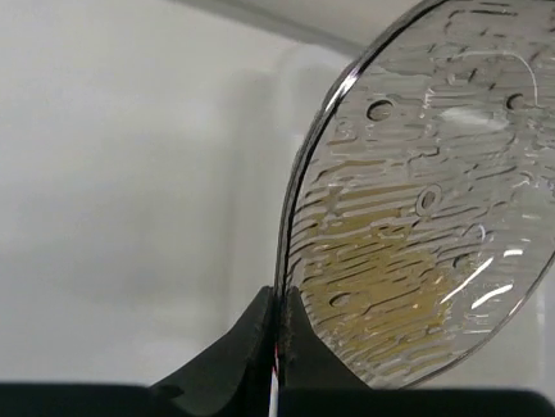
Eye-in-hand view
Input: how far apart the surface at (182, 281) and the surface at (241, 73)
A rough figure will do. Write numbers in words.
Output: Twenty-two centimetres
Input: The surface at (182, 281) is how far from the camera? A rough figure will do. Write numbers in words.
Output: Forty-six centimetres
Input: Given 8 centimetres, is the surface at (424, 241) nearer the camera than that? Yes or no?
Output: No
